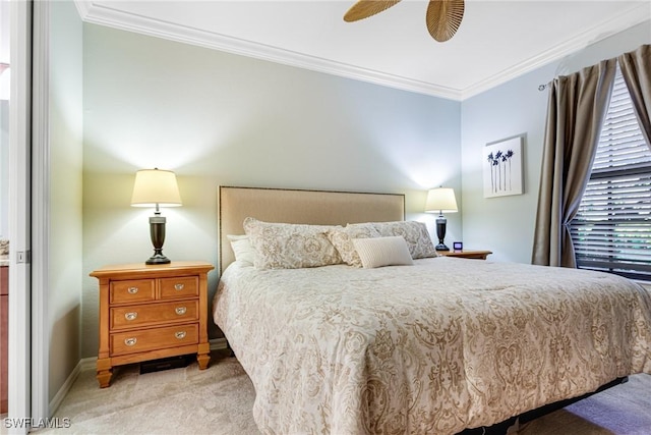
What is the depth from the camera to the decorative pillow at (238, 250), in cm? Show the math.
Opposite edges: (227, 235), (252, 265)
Actual size parallel to the image plane ≈ 33.2 cm
Size in the image = √((252 − 227)² + (265 − 235)²) = 39 px
Focal length ≈ 320 px
Distance from the camera = focal length × actual size / size in the image = 320 × 33.2 / 39 = 272.4 cm
